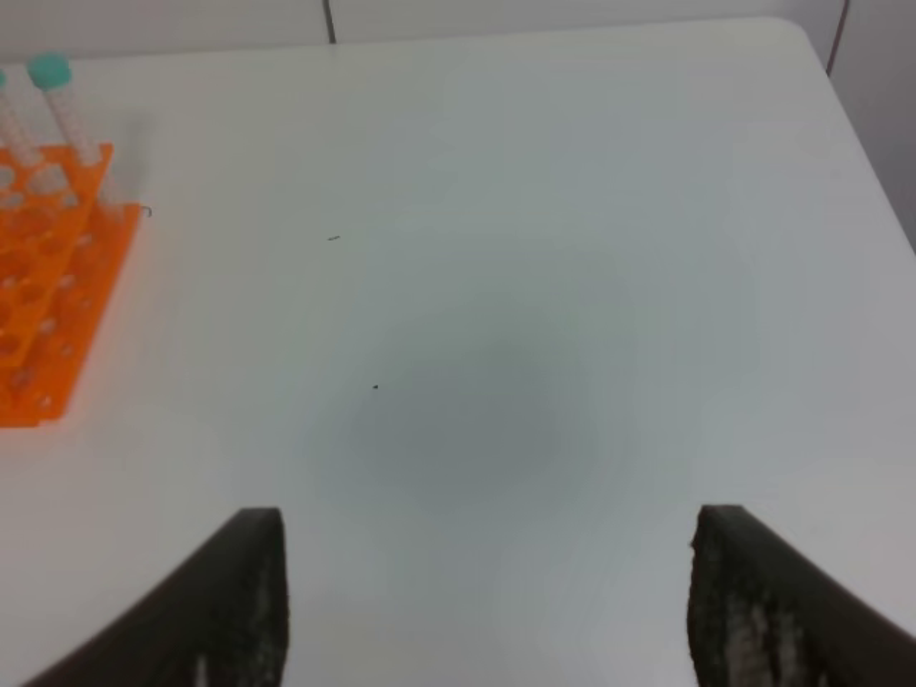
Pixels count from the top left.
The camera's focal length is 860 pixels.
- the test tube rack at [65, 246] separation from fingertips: 16.4 inches
